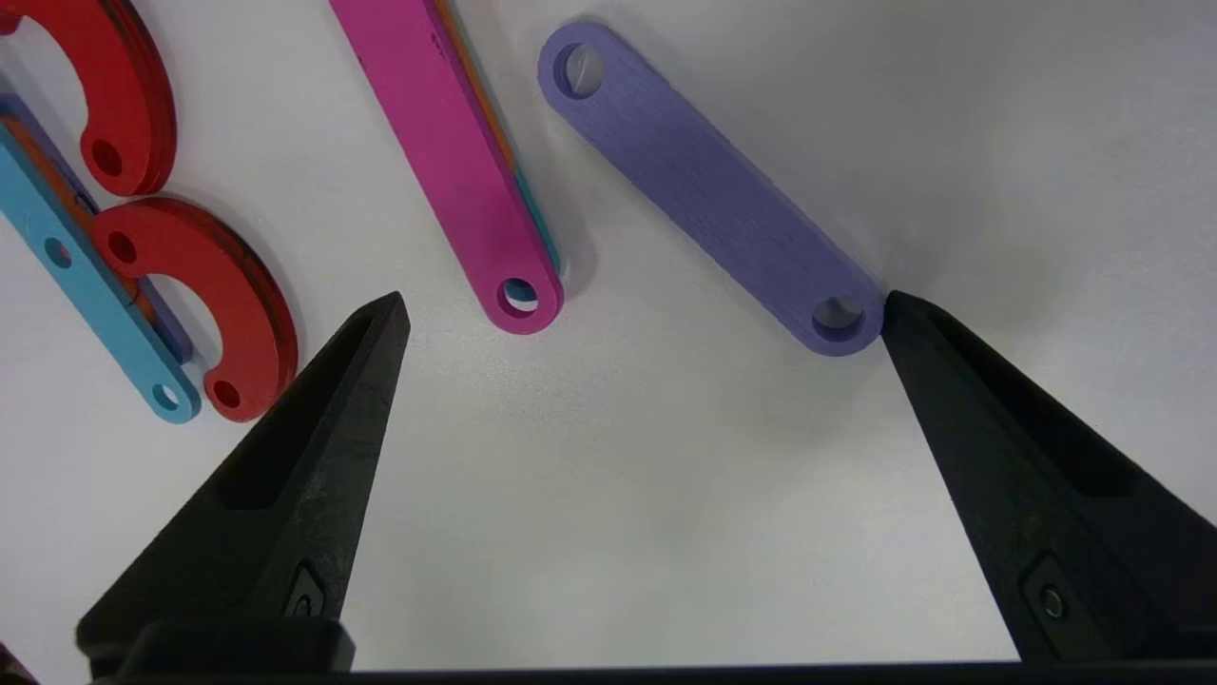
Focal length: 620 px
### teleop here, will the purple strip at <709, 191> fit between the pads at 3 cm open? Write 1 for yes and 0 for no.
1

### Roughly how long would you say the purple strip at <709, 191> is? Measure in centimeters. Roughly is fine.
9 cm

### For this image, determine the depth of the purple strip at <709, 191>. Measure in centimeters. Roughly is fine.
12 cm

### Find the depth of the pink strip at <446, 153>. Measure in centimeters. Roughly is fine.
13 cm

